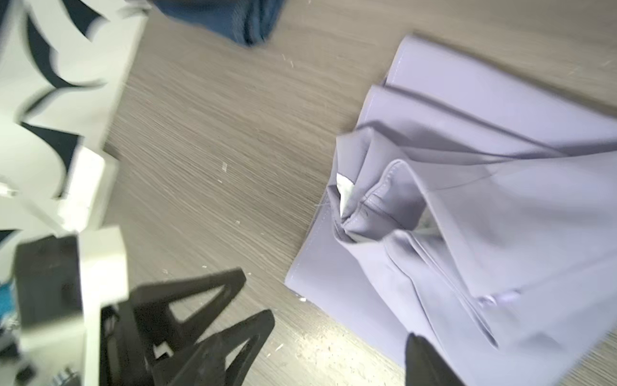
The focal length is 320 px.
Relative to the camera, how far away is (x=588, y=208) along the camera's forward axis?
0.23m

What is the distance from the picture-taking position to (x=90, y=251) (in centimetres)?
17.2

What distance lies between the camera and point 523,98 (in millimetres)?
269

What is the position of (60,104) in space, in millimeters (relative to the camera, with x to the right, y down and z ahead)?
(-386, -130, 510)

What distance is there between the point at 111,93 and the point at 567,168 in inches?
25.12

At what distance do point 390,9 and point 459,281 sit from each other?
10.22 inches

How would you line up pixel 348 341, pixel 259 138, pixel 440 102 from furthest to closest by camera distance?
pixel 259 138
pixel 348 341
pixel 440 102

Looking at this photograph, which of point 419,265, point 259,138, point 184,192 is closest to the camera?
point 419,265

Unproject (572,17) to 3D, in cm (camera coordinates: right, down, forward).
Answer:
(22.5, -13.9, 25.5)

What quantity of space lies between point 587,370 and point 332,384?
22.0cm

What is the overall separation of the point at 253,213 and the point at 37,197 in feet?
1.31

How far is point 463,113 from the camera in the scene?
292 mm

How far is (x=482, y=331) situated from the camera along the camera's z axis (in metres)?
0.25

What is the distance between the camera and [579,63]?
0.827 feet

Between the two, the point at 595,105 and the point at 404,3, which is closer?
the point at 595,105

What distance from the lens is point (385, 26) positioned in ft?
1.08

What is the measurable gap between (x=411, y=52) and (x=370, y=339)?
27.1cm

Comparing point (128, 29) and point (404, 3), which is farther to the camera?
point (128, 29)

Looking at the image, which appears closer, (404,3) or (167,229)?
(404,3)

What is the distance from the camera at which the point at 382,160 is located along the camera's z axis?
0.32 metres

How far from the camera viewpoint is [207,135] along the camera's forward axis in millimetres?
440

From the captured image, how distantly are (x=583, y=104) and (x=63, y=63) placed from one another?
25.64 inches

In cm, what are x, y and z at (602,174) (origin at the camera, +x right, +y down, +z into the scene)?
(22.3, -1.3, 23.4)
